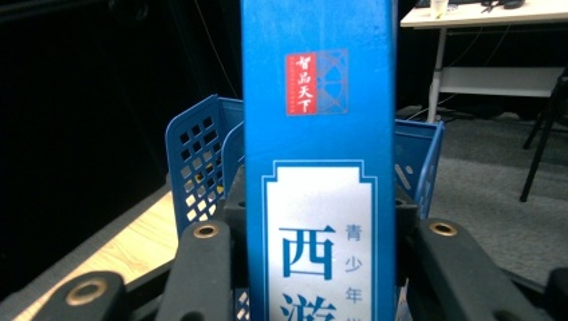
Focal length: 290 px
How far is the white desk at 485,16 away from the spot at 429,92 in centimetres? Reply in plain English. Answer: Roughly 77.7 centimetres.
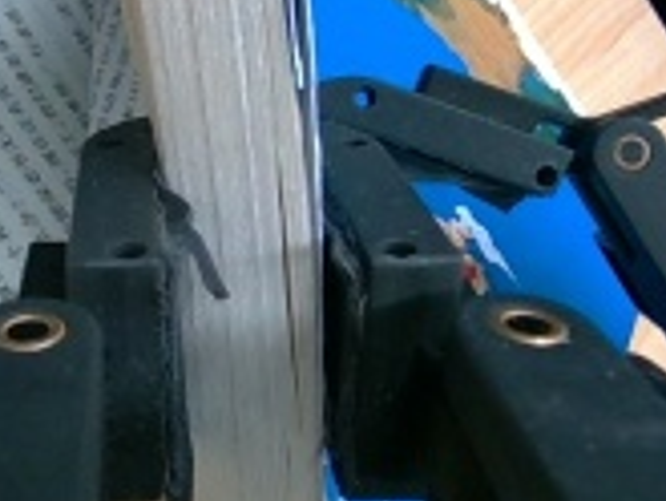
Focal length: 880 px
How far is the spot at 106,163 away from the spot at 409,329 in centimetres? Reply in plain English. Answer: Roughly 4.3 centimetres.
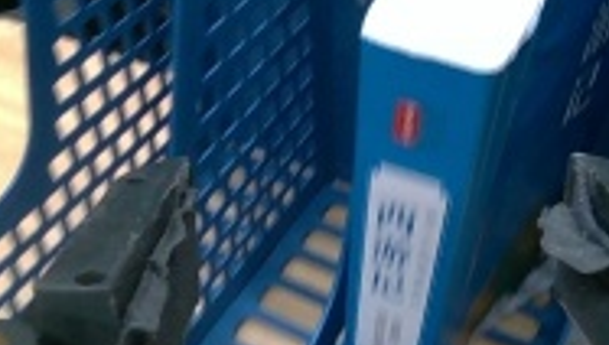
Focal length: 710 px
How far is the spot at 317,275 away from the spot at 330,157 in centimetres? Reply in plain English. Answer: Roughly 7.3 centimetres.
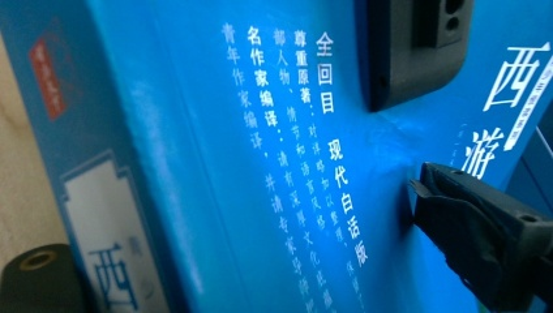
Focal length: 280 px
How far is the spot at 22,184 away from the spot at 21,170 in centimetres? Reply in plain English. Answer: Roughly 0.4 centimetres.
